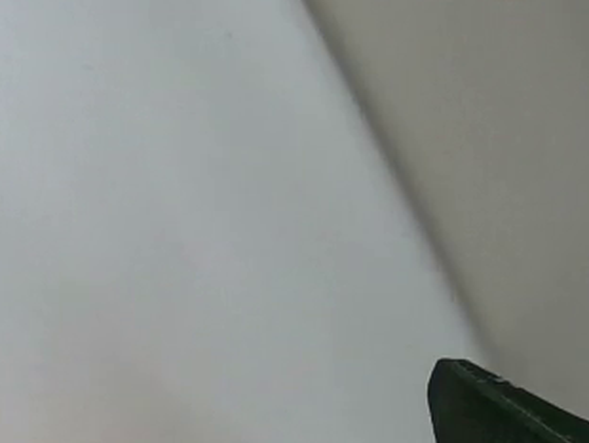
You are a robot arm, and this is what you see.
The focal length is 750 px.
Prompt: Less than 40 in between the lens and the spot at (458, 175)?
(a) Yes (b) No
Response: (a)

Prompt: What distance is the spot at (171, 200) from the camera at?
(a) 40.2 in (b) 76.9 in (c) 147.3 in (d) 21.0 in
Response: (d)

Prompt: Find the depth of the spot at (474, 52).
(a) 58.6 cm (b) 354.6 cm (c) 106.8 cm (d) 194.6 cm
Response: (a)

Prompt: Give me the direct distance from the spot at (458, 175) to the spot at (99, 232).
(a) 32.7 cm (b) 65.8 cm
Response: (a)

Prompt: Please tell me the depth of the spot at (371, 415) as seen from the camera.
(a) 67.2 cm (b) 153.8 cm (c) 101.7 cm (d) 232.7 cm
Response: (a)

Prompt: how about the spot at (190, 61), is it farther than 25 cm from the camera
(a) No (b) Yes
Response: (b)

